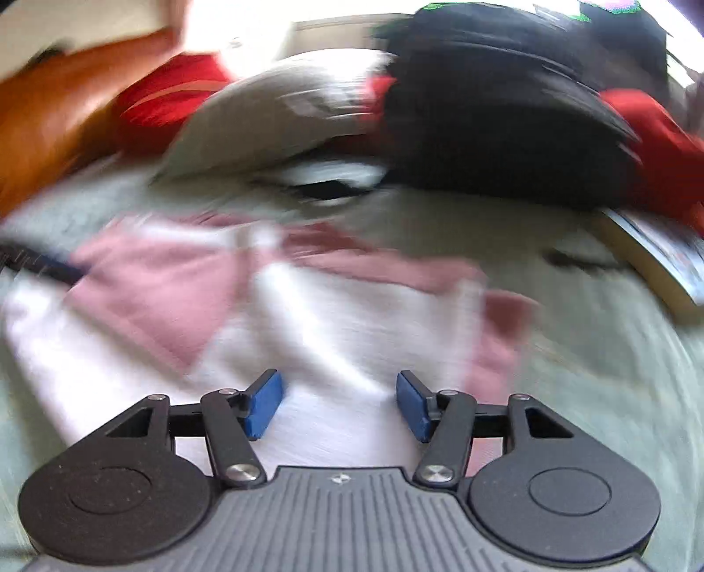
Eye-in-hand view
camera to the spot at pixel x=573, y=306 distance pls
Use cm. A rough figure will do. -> 22
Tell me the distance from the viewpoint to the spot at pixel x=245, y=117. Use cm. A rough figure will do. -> 49
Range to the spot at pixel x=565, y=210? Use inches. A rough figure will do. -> 14
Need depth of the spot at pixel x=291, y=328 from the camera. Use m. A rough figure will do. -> 0.18
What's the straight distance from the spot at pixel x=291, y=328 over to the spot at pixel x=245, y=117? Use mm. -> 471
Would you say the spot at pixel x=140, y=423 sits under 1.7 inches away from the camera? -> No
